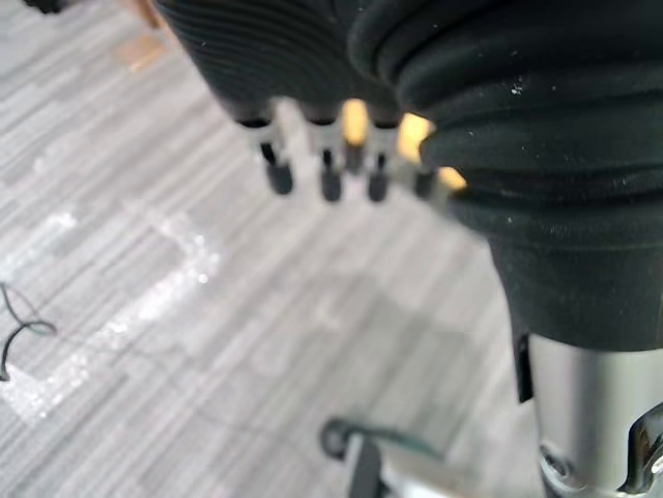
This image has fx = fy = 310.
Input: How much extra depth does the floor near 155,311 have over the point at 554,186?
Output: 517 millimeters
Input: Estimate the camera's range to the point at 400,60.
Output: 70 millimeters
Input: If I drew a straight line from the point at 152,206 to the point at 419,299, how long would it be?
Output: 578 millimeters
Input: What distance is the point at 271,31 from the camera at?
Output: 79 millimeters
Input: From where this photo was taken, how far away is the point at 274,84?
Output: 97 millimeters
